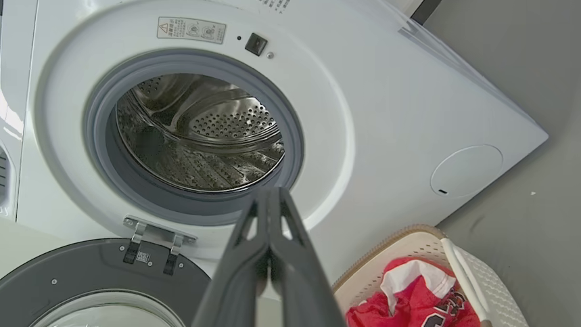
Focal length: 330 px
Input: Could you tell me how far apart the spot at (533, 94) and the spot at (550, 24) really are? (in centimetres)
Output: They're about 14.2 centimetres apart.
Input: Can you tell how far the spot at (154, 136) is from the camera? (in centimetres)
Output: That's 80.6 centimetres.
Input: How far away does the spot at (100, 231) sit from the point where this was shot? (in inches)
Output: Roughly 23.4 inches.
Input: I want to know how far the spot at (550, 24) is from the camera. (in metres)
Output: I'd say 0.638 metres.
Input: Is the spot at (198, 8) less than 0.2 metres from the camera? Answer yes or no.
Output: no
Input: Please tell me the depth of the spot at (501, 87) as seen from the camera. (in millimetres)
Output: It's 677 millimetres away.
